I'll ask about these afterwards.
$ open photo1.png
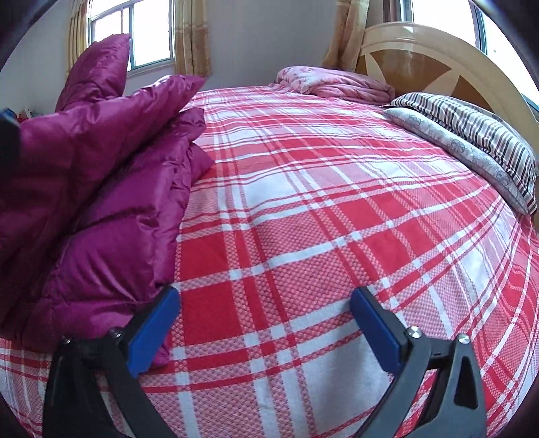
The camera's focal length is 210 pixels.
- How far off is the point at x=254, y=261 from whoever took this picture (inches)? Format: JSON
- {"estimate_in": 5.0}
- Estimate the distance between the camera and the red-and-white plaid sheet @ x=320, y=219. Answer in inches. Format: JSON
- {"estimate_in": 6.0}
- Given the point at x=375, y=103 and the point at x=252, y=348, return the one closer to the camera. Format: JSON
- {"estimate": "point at x=252, y=348"}
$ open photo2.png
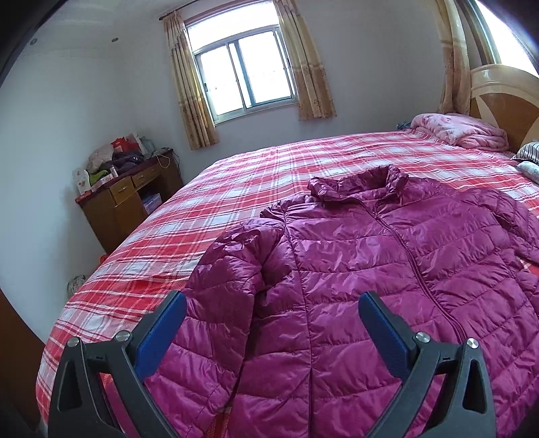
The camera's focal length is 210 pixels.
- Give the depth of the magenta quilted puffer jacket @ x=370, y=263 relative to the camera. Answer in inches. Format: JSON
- {"estimate_in": 9.9}
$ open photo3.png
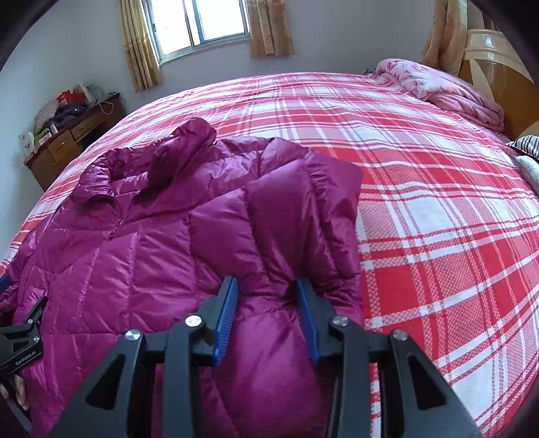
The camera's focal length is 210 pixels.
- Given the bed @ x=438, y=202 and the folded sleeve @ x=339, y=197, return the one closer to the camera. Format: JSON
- {"estimate": "folded sleeve"}
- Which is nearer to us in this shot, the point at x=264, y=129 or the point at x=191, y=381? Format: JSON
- {"estimate": "point at x=191, y=381"}
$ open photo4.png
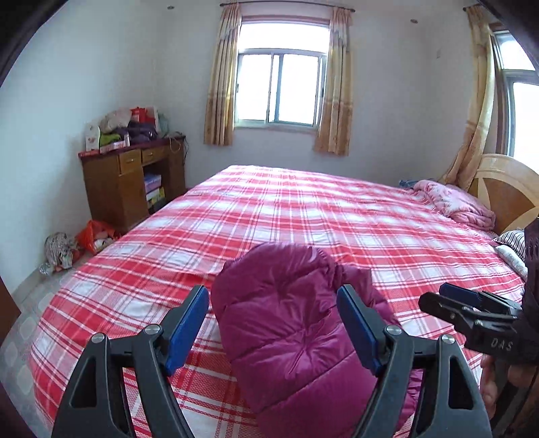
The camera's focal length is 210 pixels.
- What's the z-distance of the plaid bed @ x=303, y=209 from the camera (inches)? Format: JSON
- {"estimate_in": 30.1}
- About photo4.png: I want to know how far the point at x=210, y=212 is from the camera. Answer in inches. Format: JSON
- {"estimate_in": 26.4}
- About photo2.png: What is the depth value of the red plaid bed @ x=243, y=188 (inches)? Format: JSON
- {"estimate_in": 26.9}
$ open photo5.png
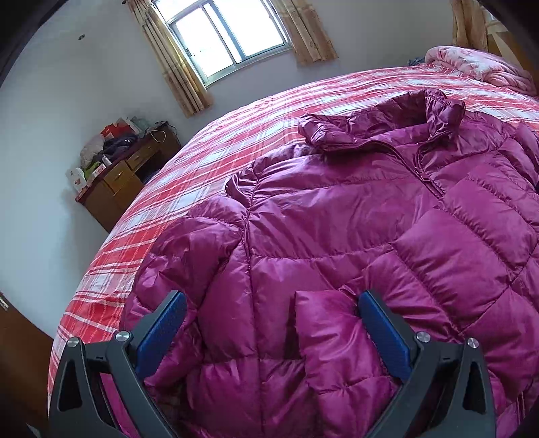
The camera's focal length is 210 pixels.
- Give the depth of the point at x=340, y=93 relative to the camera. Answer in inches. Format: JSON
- {"estimate_in": 20.3}
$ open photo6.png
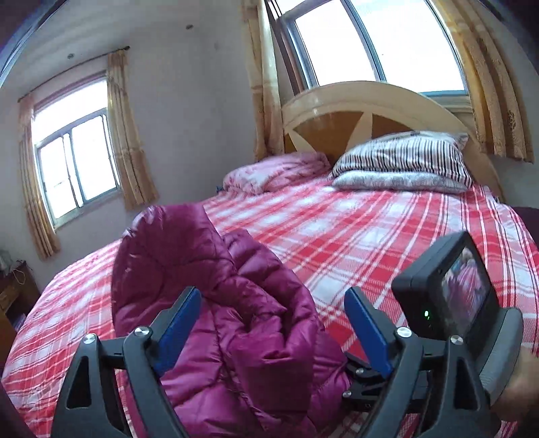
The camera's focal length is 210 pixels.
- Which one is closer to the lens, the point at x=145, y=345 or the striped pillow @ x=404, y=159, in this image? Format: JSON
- {"estimate": "point at x=145, y=345"}
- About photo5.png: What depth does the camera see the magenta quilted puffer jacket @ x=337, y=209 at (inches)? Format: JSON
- {"estimate_in": 5.8}
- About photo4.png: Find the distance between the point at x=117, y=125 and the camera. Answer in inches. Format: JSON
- {"estimate_in": 52.1}
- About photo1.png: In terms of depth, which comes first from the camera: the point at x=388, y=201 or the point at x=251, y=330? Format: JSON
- {"estimate": "point at x=251, y=330"}
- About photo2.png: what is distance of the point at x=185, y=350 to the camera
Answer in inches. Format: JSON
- {"estimate_in": 7.6}
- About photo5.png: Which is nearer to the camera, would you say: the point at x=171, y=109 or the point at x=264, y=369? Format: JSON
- {"estimate": "point at x=264, y=369"}
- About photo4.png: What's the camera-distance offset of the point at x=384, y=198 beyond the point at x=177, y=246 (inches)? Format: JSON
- {"estimate_in": 22.6}
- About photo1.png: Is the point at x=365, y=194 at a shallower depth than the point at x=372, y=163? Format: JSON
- {"estimate": true}
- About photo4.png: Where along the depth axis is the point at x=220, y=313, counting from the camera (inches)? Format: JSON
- {"estimate_in": 9.4}
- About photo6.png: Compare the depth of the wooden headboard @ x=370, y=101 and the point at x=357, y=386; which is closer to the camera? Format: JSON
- {"estimate": "point at x=357, y=386"}
